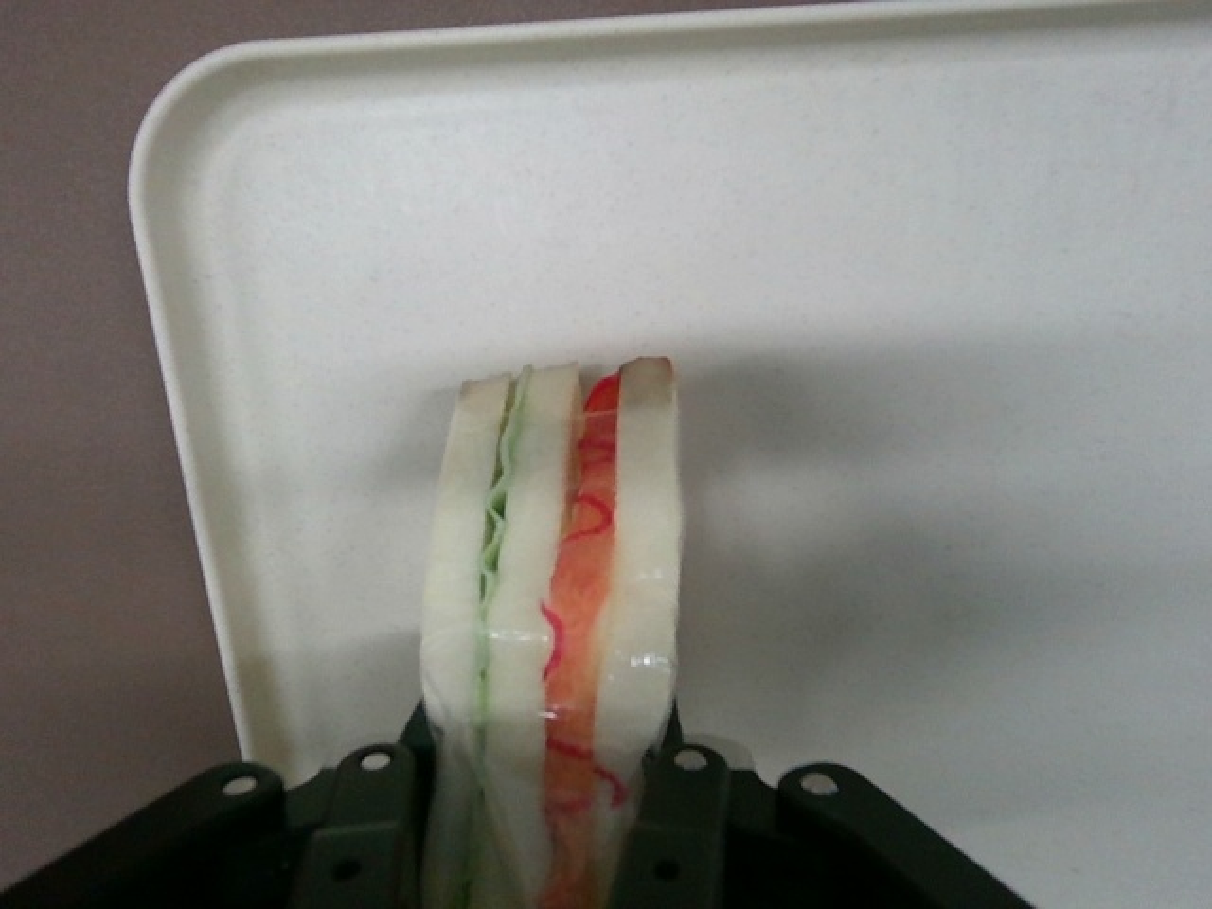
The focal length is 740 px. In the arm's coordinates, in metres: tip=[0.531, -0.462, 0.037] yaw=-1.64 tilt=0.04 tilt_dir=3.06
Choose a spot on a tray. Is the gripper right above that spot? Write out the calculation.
Tray: at (909, 286)
Spot straight below the gripper: (556, 699)
Error right in the image ≈ 0.086 m
Error up in the image ≈ 0.089 m
Image right, in the arm's axes = (cos(yaw), sin(yaw)) = (cos(-1.64), sin(-1.64)) = (-0.069, -0.998)
Image up, in the arm's axes = (-sin(yaw), cos(yaw)) = (0.998, -0.069)
Move = error right * image right + error up * image up = 0.086 * (-0.069, -0.998) + 0.089 * (0.998, -0.069) = (0.083, -0.092) m
New position = tip + move = (0.531, -0.462) + (0.083, -0.092) = (0.614, -0.554) m
Distance to move = sqrt(0.083^2 + (-0.092)^2) = 0.124 m
Lined up (within 0.02 m)? 0.124 >= 0.02, so no
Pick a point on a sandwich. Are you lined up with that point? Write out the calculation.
Sandwich: at (555, 625)
Spot straight below the gripper: (556, 699)
Error right in the image ≈ 0.004 m
Error up in the image ≈ 0.034 m
Image right, in the arm's axes = (cos(yaw), sin(yaw)) = (cos(-1.64), sin(-1.64)) = (-0.069, -0.998)
Image up, in the arm's axes = (-sin(yaw), cos(yaw)) = (0.998, -0.069)
Move = error right * image right + error up * image up = 0.004 * (-0.069, -0.998) + 0.034 * (0.998, -0.069) = (0.034, -0.006) m
New position = tip + move = (0.531, -0.462) + (0.034, -0.006) = (0.565, -0.468) m
Distance to move = sqrt(0.034^2 + (-0.006)^2) = 0.035 m
Lined up (within 0.02 m)? 0.035 >= 0.02, so no
